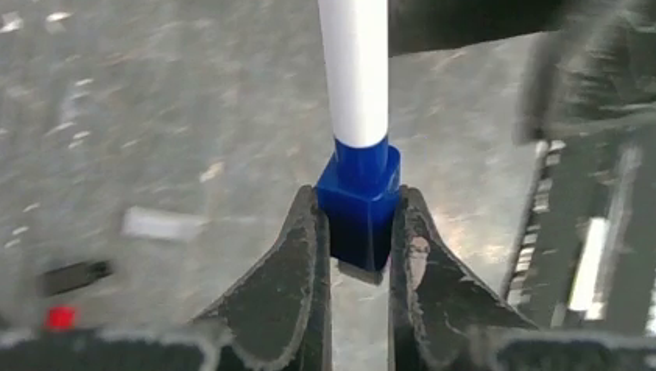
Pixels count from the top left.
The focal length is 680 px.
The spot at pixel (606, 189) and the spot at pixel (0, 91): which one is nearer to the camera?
Pretty sure it's the spot at pixel (0, 91).
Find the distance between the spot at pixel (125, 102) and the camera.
Maybe 404 mm.
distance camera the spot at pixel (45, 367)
Roughly 35 mm.
